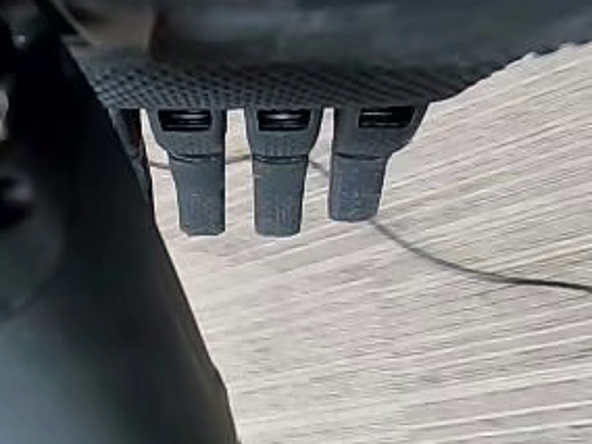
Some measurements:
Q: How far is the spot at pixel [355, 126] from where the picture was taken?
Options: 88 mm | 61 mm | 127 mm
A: 127 mm
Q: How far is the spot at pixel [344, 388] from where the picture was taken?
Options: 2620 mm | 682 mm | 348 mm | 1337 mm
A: 682 mm
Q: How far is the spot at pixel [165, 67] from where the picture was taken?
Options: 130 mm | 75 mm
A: 75 mm
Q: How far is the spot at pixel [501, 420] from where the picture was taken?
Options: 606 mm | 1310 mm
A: 606 mm
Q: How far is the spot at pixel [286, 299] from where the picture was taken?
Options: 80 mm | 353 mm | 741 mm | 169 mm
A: 741 mm
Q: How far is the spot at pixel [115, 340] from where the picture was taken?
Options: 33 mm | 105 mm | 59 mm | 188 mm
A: 59 mm
